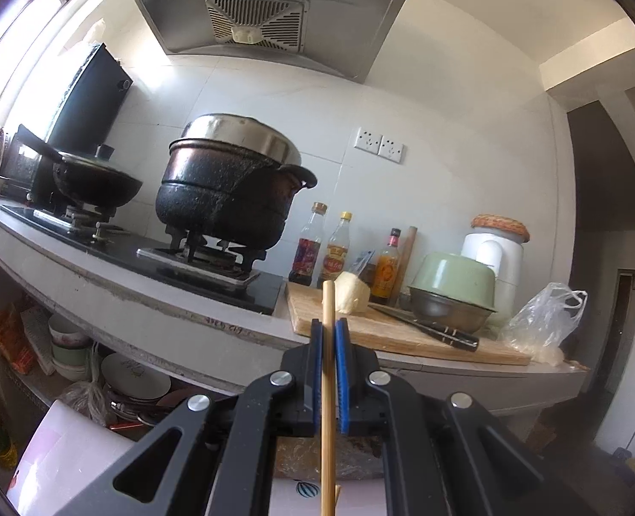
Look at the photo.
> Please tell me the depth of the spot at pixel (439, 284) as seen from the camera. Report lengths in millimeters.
477mm.
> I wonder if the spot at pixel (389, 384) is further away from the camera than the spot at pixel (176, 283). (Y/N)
N.
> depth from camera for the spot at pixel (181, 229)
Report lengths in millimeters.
391mm.
